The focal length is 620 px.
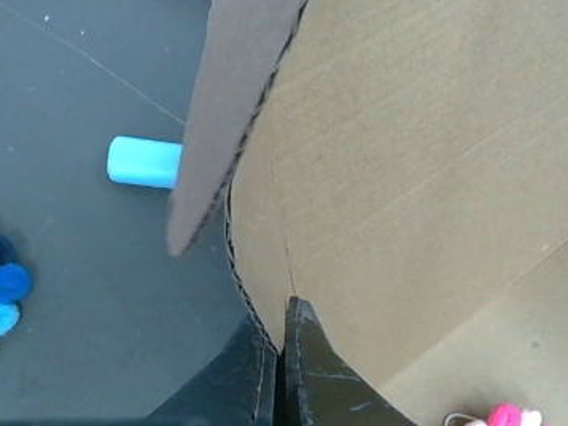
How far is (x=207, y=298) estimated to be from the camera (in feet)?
1.015

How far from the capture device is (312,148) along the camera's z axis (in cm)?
15.8

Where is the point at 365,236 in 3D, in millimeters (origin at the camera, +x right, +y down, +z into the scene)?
(25, 7, 191)

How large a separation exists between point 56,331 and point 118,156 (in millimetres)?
89

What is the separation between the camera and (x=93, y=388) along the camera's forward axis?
0.284 meters

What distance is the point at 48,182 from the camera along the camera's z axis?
312 mm

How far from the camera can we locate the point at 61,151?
1.044 feet

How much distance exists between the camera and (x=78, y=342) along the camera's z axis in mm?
289

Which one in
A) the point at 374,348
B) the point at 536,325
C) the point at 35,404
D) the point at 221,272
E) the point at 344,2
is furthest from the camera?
the point at 536,325

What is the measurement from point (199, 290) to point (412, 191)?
147 mm

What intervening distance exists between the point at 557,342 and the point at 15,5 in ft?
1.154

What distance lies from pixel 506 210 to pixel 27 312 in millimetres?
218

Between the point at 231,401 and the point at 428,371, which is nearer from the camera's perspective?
the point at 231,401

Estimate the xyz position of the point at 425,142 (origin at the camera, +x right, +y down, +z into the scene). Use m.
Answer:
(0.042, -0.021, 0.187)

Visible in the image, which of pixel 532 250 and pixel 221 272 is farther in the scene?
pixel 221 272

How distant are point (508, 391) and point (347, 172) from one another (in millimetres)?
215

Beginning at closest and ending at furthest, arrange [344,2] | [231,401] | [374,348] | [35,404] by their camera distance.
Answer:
[231,401] < [344,2] < [374,348] < [35,404]

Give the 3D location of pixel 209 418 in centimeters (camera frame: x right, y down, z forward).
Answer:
(-1.0, 2.7, 7.9)

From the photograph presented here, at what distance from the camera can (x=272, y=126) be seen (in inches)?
5.73

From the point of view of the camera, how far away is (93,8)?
1.147 feet

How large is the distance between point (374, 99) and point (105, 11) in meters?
0.239

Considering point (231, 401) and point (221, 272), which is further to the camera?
point (221, 272)

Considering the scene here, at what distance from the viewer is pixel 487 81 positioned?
0.191m
